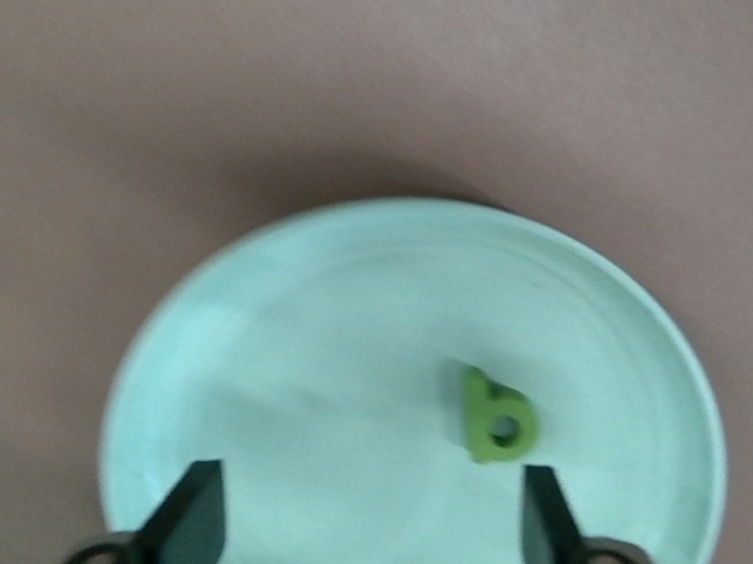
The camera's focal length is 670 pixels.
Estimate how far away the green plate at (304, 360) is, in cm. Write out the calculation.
True span: about 19.0 cm
Edge pixels: (105, 429), (719, 429)
Apparent span = 719 - 105 = 614 px
Distance from the camera = focal length * true span / apparent span = 670 * 19.0 / 614 = 20.7 cm
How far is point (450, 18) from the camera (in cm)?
20.0
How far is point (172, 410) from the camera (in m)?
0.22
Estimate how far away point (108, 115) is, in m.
0.21
